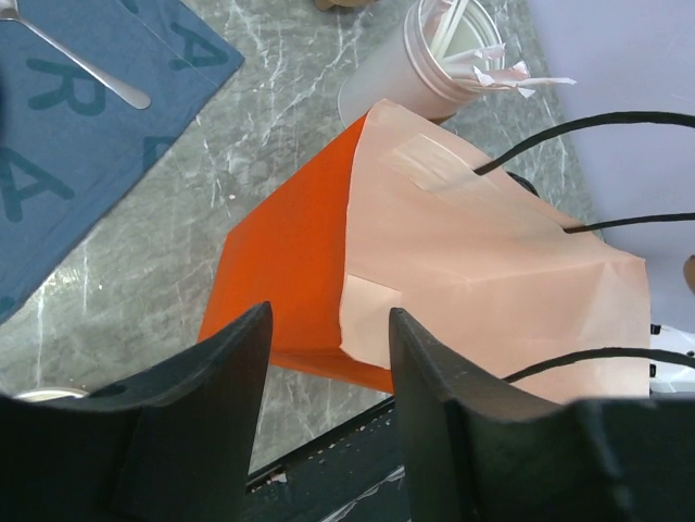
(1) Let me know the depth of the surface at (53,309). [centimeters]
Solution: 33.8
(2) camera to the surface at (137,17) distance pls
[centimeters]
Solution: 39.9
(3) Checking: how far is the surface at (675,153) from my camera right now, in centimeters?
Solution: 63.9
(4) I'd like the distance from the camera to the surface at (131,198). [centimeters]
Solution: 37.7
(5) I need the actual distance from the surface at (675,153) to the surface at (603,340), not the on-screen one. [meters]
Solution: 0.569
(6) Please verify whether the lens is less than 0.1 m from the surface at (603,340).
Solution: no
